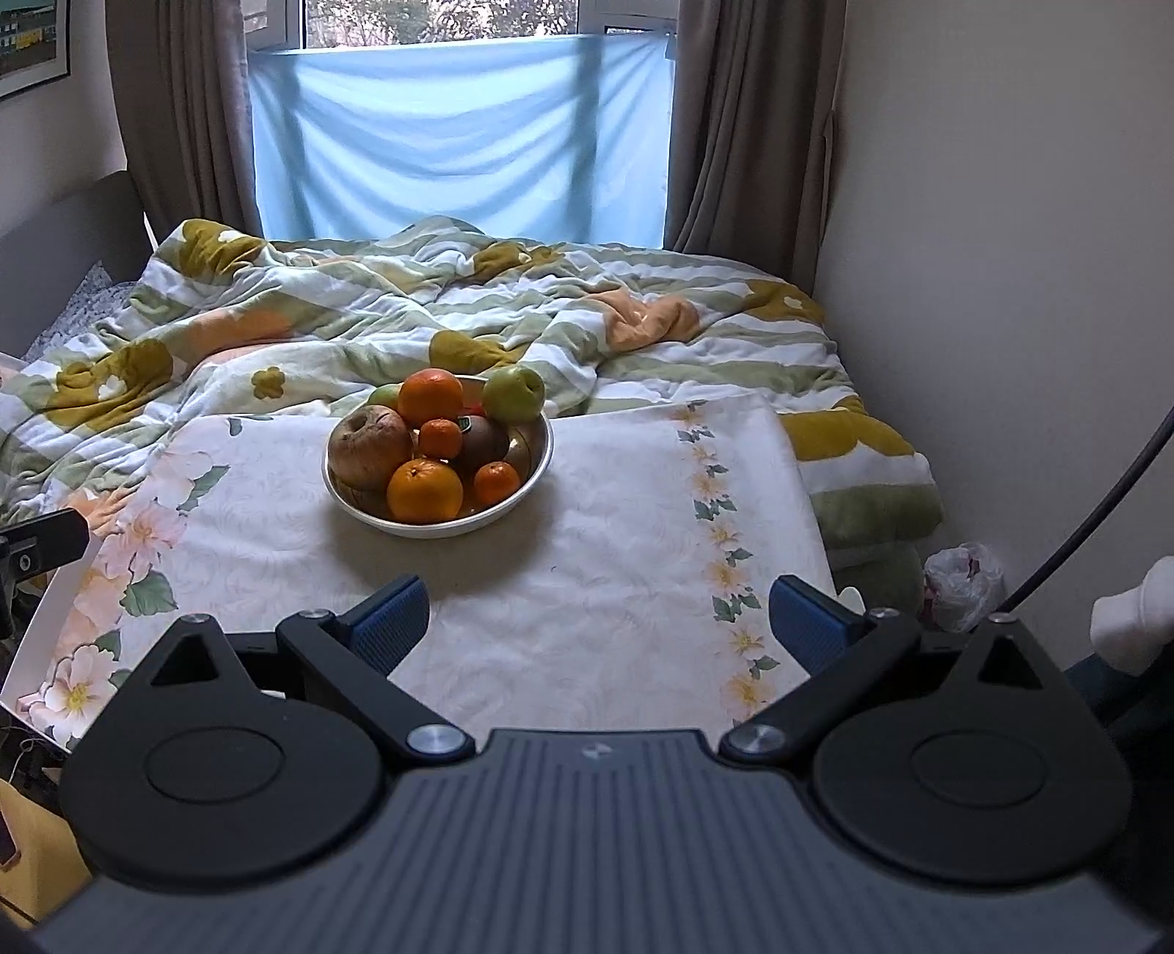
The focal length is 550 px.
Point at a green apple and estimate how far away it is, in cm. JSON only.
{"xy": [515, 392], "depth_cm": 44.9}
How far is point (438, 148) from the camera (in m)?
1.392
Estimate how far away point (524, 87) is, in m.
1.295
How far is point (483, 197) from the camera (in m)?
1.495
